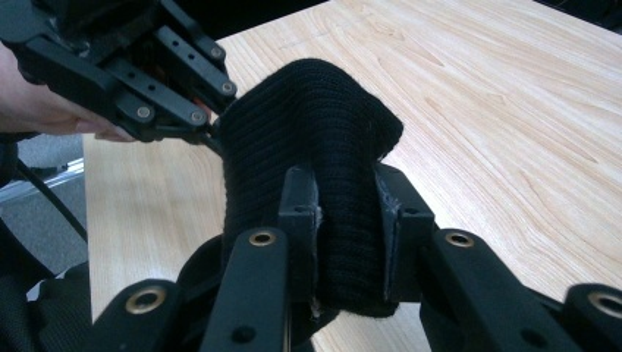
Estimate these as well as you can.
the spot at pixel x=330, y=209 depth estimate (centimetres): 8
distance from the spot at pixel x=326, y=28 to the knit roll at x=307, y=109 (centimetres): 40
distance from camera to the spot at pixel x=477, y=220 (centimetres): 25
